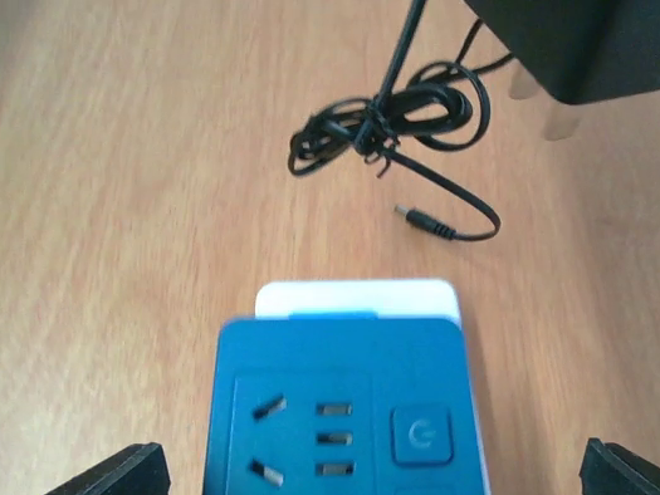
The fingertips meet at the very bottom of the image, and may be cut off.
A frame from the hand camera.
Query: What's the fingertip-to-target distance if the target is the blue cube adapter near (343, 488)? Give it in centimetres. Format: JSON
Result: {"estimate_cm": 1.0}
